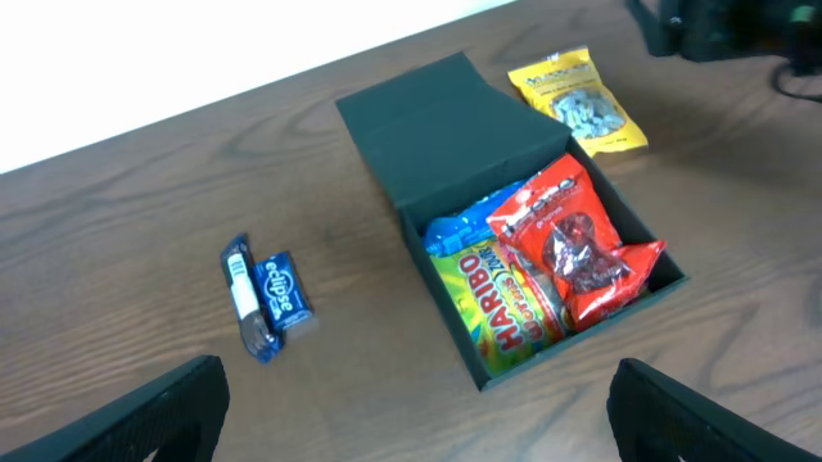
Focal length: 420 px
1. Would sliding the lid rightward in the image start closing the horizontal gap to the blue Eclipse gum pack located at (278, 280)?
No
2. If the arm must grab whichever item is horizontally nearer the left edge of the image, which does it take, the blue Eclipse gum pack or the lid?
The blue Eclipse gum pack
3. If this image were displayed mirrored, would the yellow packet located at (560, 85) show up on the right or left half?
Left
